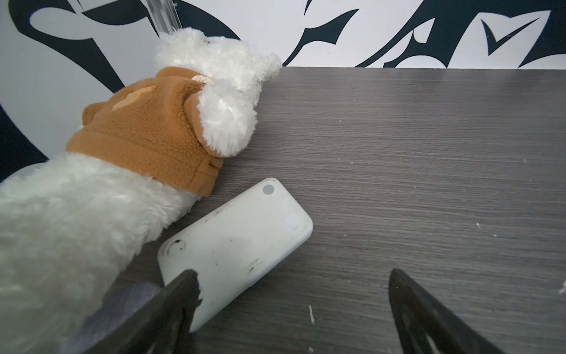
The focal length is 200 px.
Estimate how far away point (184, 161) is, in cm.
14.2
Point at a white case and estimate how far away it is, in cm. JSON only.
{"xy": [233, 246], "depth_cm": 14.7}
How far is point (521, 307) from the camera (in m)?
0.135
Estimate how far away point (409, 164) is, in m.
0.222
